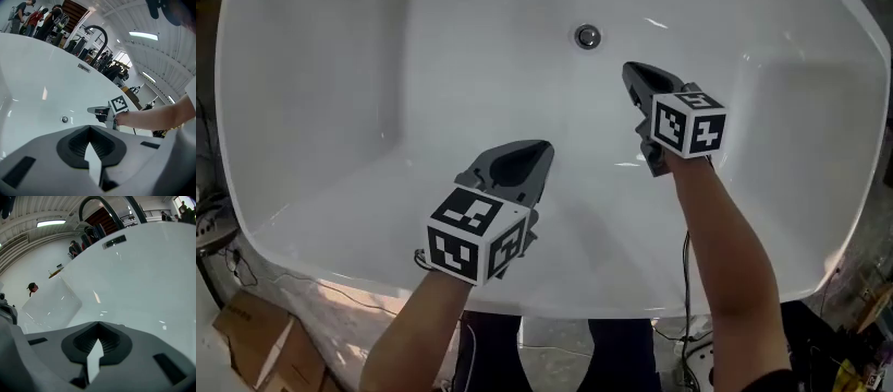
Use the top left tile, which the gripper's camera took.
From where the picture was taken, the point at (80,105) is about 0.49 m away.
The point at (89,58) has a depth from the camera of 2.03 m.
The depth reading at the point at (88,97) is 0.51 m.
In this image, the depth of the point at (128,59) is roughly 5.47 m.
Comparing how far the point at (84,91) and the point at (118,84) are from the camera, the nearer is the point at (84,91).
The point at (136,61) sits 3.33 m from the camera.
